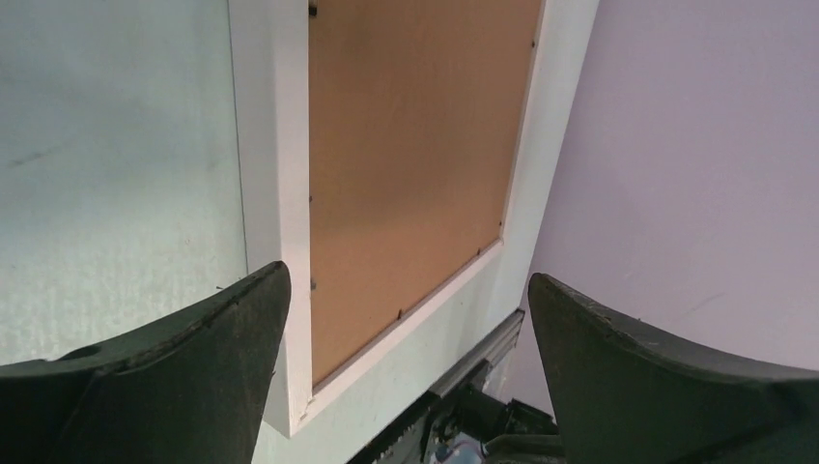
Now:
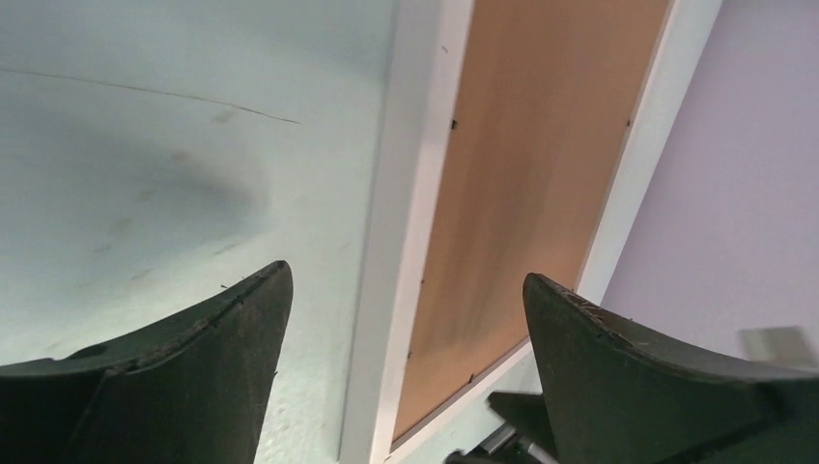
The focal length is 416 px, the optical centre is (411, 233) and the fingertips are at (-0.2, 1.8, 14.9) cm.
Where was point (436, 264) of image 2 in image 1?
[327, 182]
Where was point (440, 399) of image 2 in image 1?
[365, 338]
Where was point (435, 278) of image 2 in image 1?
[326, 196]
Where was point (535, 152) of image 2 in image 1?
[428, 66]
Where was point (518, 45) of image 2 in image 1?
out of view
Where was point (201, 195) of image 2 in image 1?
out of view
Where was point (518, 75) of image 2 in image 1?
out of view
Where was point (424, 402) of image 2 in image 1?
[345, 341]
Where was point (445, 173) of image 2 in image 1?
[312, 79]
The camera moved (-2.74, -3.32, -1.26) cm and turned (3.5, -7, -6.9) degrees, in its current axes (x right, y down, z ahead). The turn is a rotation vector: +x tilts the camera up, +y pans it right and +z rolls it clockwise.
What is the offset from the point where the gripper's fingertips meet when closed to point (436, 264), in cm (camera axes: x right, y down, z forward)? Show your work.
Same point in image 1: (327, 182)
Lens distortion: small
With the camera's turn undone = (327, 182) rotated by (-3.5, 7, 6.9) degrees = (384, 202)
Disparity in y = 202 - 264 = -62 px
Pixels from centre = 202 - 233 = -31 px
Depth = (focal length × move down - pixels from centre × move ahead) / disparity = (416 × (-3.32) - (-31) × (-1.26)) / (-62) = (-1381.12 - 39.06) / (-62) = -1420.18 / (-62) = 22.9 cm
Right of the camera = (x - centre x) × depth / focal length = (436 - 411) × 22.9 / 416 = 1.4 cm
Down from the camera = (y - centre y) × depth / focal length = (264 - 233) × 22.9 / 416 = 1.7 cm
Offset = (right, down, depth) - fingertips = (1.4, 1.7, 22.9) - (-0.2, 1.8, 14.9) = (1.6, -0.1, 8.0) cm
Would closing now pinch that exact spot? no
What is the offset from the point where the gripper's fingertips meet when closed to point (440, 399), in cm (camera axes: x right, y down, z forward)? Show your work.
Same point in image 1: (365, 338)
Lens distortion: small
With the camera's turn undone = (365, 338) rotated by (-3.5, 7, 6.9) degrees = (402, 361)
Disparity in x = 402 - 440 = -38 px
Pixels from centre = 402 - 411 = -9 px
Depth = (focal length × move right - pixels from centre × move ahead) / disparity = (416 × (-2.74) - (-9) × (-1.26)) / (-38) = (-1139.84 - 11.34) / (-38) = -1151.18 / (-38) = 30.3 cm
Right of the camera = (x - centre x) × depth / focal length = (440 - 411) × 30.3 / 416 = 2.1 cm
Down from the camera = (y - centre y) × depth / focal length = (399 - 233) × 30.3 / 416 = 12.1 cm
Offset = (right, down, depth) - fingertips = (2.1, 12.1, 30.3) - (-0.2, 1.8, 14.9) = (2.3, 10.3, 15.4) cm
Would closing now pinch that exact spot? no
